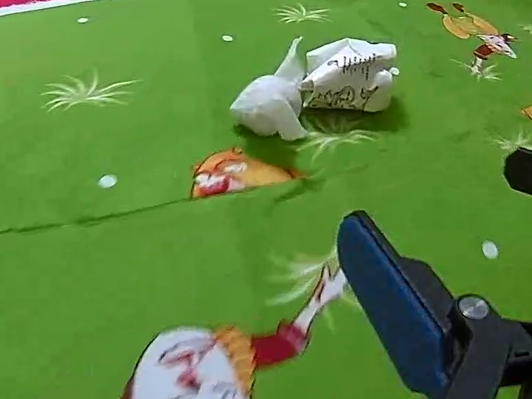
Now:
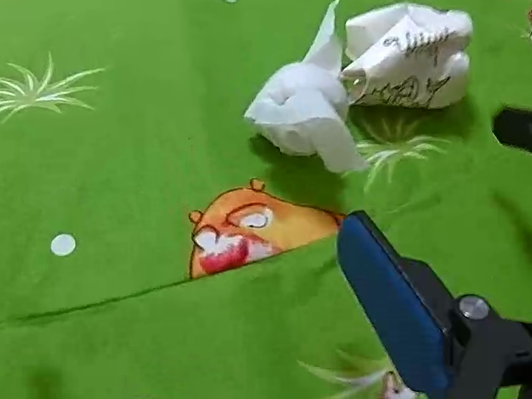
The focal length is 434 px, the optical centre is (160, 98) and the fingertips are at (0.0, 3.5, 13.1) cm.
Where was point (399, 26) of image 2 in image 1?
[340, 53]
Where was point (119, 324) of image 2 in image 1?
[143, 224]
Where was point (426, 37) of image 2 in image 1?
[358, 59]
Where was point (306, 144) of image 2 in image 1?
[270, 127]
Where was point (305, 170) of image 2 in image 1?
[270, 144]
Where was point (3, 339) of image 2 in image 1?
[65, 233]
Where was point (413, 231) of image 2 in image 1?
[344, 186]
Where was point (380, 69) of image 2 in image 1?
[323, 80]
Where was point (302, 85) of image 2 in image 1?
[266, 86]
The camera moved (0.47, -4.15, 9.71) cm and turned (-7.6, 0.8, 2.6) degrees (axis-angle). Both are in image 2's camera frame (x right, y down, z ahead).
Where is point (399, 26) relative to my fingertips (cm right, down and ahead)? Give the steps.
Match in image 1: (340, 53)
Lens distortion: too large to triangulate
Estimated depth ≈ 18.7 cm
Right of the camera ≈ 11.7 cm
Down from the camera ≈ -3.5 cm
Offset = (right, down, depth) - fingertips = (11.7, -3.5, 18.7) - (0.0, 3.5, 13.1) = (11.7, -7.0, 5.6) cm
Between the fingers? no
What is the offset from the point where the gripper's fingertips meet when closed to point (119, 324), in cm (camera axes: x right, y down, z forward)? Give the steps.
Match in image 1: (143, 224)
Lens distortion: too large to triangulate
Estimated depth ≈ 13.7 cm
Right of the camera ≈ -1.4 cm
Down from the camera ≈ 8.0 cm
Offset = (right, down, depth) - fingertips = (-1.4, 8.0, 13.7) - (0.0, 3.5, 13.1) = (-1.4, 4.5, 0.6) cm
Between the fingers? no
